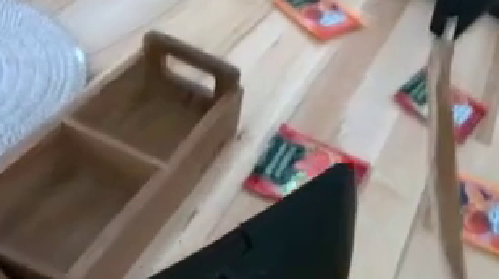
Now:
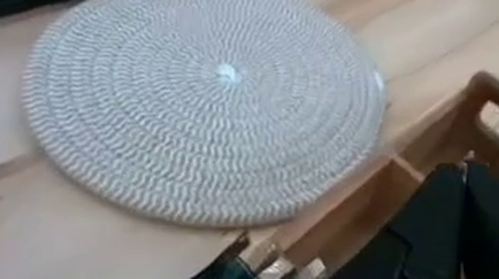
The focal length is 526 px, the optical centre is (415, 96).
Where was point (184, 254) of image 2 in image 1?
out of view
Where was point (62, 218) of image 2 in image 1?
out of view
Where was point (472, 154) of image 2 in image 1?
[172, 99]
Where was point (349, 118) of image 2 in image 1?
[48, 94]
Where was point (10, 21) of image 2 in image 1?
out of view
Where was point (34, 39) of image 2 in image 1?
out of view
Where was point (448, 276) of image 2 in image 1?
on the gripper
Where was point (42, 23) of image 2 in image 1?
out of view
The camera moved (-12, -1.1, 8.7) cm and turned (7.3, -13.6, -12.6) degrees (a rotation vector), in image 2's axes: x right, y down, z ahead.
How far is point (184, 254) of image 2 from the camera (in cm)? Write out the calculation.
Same point in image 1: out of view, so can't triangulate
Depth: about 23.4 cm
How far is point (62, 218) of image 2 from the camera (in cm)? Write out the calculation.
Same point in image 1: out of view, so can't triangulate
Depth: about 22.7 cm
